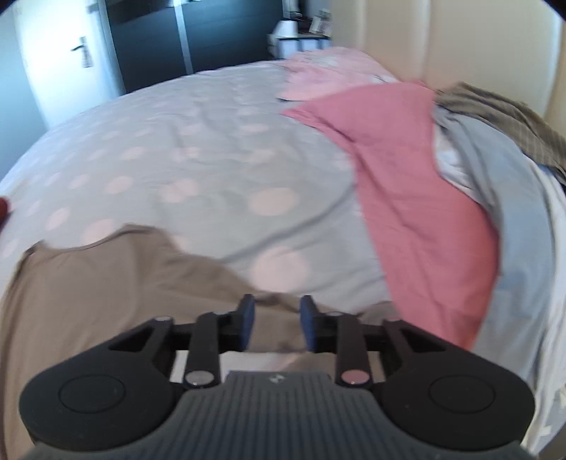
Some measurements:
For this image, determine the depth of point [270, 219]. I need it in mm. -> About 388 mm.
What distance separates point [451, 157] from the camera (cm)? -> The depth is 28.1 cm.
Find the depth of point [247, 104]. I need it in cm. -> Its depth is about 74.8 cm.
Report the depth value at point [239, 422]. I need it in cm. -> Roughly 4.3 cm from the viewpoint.
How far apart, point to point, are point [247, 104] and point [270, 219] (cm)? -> Around 53.9 cm.
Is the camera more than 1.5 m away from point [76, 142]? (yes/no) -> no
